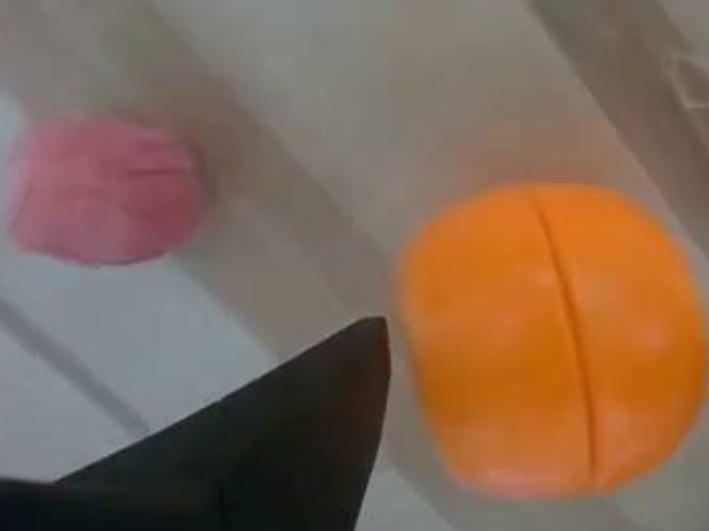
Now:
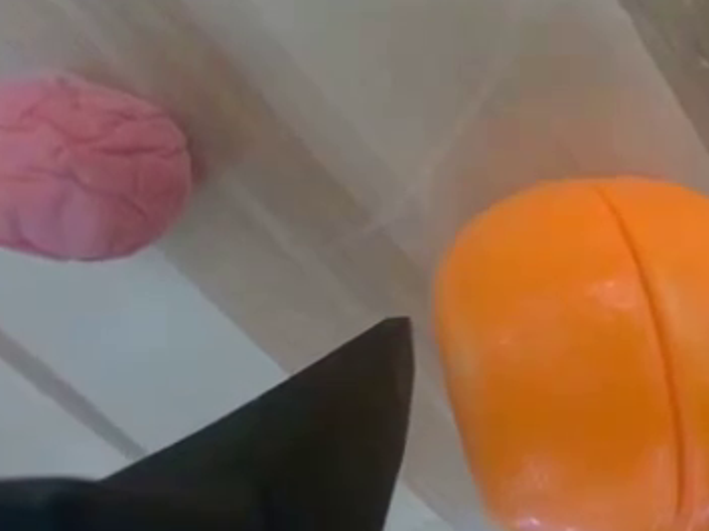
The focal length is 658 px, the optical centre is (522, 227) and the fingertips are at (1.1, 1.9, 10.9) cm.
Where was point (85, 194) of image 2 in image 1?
[117, 209]
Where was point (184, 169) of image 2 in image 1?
[196, 187]
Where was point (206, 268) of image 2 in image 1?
[212, 270]
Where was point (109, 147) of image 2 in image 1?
[136, 171]
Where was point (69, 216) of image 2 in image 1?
[104, 228]
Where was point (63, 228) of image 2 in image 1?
[99, 238]
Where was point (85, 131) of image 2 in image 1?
[117, 159]
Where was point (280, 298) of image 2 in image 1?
[274, 295]
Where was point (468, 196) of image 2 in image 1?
[432, 203]
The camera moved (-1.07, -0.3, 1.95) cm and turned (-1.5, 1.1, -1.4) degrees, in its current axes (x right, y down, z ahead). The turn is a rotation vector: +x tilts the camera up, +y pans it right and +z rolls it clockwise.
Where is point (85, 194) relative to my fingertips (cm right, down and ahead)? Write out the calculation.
In image 1: (117, 209)
Lens distortion: small, but the shift is too small to rely on once the turn is undone
Depth ≈ 9.0 cm
Right of the camera = (x − centre x) × depth ÷ focal length = (85 − 522) × 9.0 ÷ 658 = -6.0 cm
Down from the camera = (y − centre y) × depth ÷ focal length = (194 − 227) × 9.0 ÷ 658 = -0.5 cm
From the fingertips = (right, down, depth) − fingertips = (-6.0, -0.5, 9.0) − (1.1, 1.9, 10.9) = (-7.1, -2.4, -1.9) cm
Would the fingertips close on that exact spot? no
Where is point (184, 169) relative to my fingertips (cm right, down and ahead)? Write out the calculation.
In image 1: (196, 187)
Lens distortion: small
Without the rotation = (196, 187) rotated by (1.5, -1.1, 1.4) degrees = (181, 161)
Disparity in y = 161 − 169 = -8 px, too small to triangulate
Depth ≈ 10.2 cm
Right of the camera = (x − centre x) × depth ÷ focal length = (184 − 522) × 10.2 ÷ 658 = -5.2 cm
Down from the camera = (y − centre y) × depth ÷ focal length = (169 − 227) × 10.2 ÷ 658 = -0.9 cm
From the fingertips = (right, down, depth) − fingertips = (-5.2, -0.9, 10.2) − (1.1, 1.9, 10.9) = (-6.3, -2.8, -0.7) cm
Would the fingertips close on that exact spot? no
